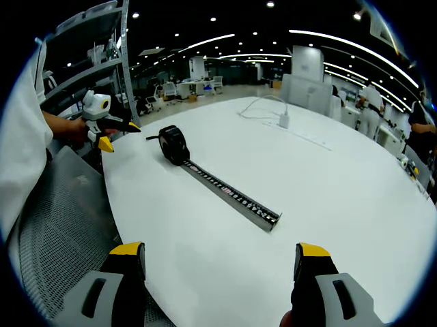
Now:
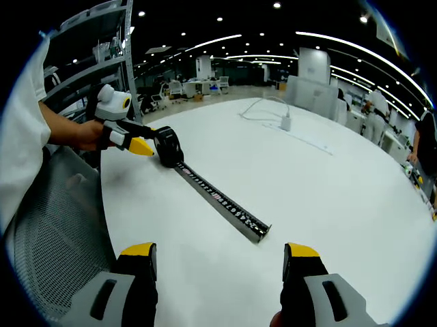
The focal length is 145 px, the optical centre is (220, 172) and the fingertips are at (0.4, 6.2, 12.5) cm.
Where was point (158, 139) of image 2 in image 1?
[164, 137]
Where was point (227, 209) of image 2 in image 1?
[238, 201]
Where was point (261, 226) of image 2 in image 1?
[272, 215]
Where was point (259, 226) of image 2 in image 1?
[270, 215]
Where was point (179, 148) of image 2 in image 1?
[185, 147]
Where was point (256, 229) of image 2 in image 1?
[268, 219]
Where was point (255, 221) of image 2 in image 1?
[266, 211]
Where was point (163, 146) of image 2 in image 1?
[170, 144]
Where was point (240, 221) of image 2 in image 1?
[252, 212]
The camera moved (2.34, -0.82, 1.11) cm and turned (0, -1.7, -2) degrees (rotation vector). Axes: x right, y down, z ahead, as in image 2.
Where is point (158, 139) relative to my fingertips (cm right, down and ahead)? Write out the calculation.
Match in image 1: (164, 137)
Lens distortion: too large to triangulate
Estimated depth ≈ 29.8 cm
Right of the camera ≈ -14.1 cm
Down from the camera ≈ -7.6 cm
Offset = (right, down, depth) - fingertips = (-14.1, -7.6, 29.8) - (0.4, 6.2, 12.5) = (-14.5, -13.8, 17.3) cm
Between the fingers? no
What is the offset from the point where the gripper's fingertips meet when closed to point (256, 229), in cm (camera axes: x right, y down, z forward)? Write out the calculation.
Match in image 1: (268, 219)
Lens distortion: too large to triangulate
Estimated depth ≈ 18.3 cm
Right of the camera ≈ 4.9 cm
Down from the camera ≈ 7.8 cm
Offset = (right, down, depth) - fingertips = (4.9, 7.8, 18.3) - (0.4, 6.2, 12.5) = (4.5, 1.6, 5.8) cm
Between the fingers? no
